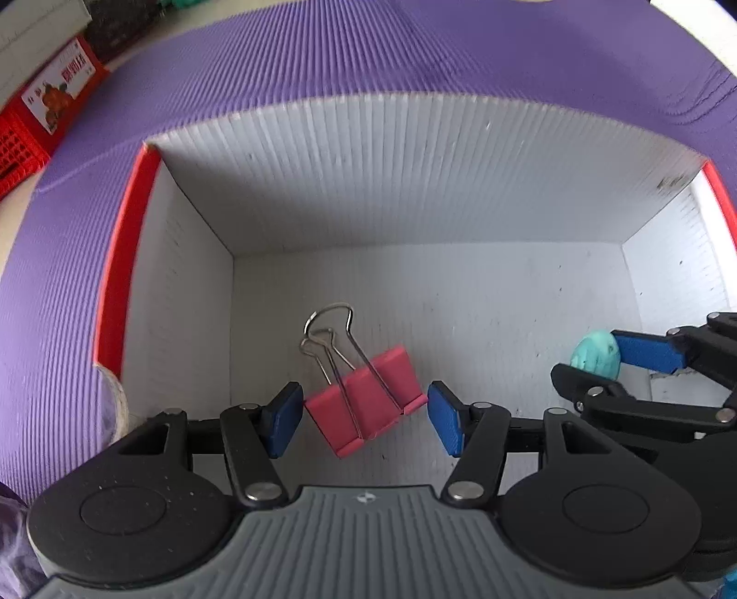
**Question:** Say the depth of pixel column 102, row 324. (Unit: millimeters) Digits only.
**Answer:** 83

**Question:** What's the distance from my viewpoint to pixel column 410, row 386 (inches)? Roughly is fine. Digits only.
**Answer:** 6

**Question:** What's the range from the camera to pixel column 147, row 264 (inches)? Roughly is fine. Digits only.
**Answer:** 4

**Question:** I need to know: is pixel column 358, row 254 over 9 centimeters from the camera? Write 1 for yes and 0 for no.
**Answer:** 1

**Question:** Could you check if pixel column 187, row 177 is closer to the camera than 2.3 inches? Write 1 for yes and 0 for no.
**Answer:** 0

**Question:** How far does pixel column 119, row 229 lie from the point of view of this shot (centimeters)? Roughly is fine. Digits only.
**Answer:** 9

